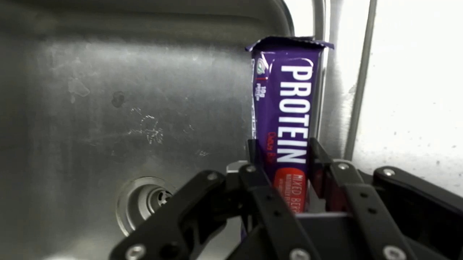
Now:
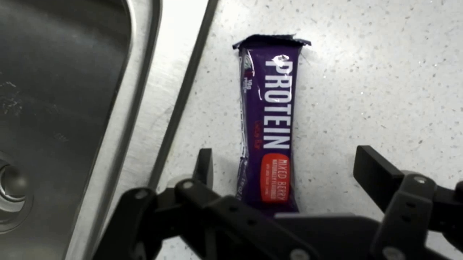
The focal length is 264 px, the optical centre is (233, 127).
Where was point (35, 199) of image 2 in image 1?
hidden
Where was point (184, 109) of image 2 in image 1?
[365, 84]
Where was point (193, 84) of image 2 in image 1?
[369, 58]
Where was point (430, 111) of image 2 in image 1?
out of view
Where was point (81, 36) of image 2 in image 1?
[200, 57]
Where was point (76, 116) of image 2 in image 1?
[210, 130]
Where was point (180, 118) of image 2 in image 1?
[362, 94]
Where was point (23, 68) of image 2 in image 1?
[157, 100]
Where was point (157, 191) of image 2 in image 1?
hidden
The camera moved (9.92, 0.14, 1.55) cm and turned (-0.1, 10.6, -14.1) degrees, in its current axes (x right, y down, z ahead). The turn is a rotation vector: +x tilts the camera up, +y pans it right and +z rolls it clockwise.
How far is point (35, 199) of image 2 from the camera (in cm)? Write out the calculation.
Match in image 1: hidden, so can't triangulate
Depth ~ 34.7 cm
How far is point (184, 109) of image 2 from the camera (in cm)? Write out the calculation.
Match in image 1: (365, 84)
Lens distortion: small
With the camera's turn undone = (365, 84) rotated by (0.1, -10.6, 14.1) degrees = (315, 112)
Shift in x = 315 - 184 = 131 px
Pixels from centre = 315 - 233 = 82 px
Depth = (focal length * move right - pixels from centre * move ahead) / shift = (264 * 9.92 - 82 * 1.55) / 131 = (2618.88 - 127.1) / 131 = 2491.78 / 131 = 19.0 cm
